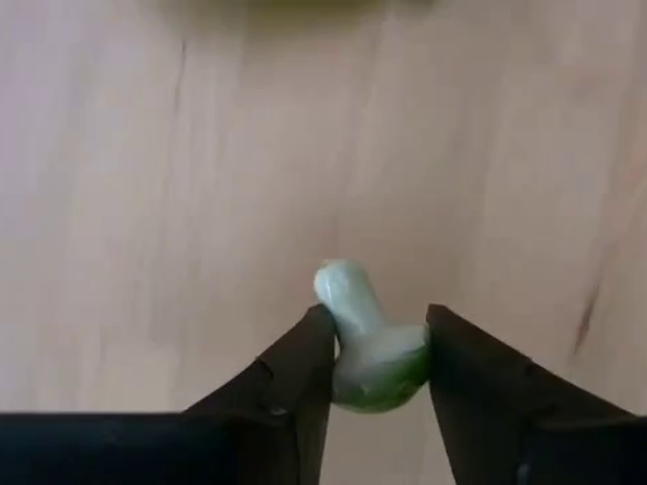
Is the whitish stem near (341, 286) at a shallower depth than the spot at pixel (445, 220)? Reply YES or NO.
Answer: YES
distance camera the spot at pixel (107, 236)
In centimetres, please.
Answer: approximately 15.3cm
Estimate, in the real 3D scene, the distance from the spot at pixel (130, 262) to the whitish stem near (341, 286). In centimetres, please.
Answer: approximately 8.9cm
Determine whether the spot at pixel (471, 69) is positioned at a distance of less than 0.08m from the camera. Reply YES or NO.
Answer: NO
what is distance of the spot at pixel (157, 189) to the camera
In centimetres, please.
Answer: approximately 15.3cm
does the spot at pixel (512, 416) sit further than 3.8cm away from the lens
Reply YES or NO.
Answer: YES
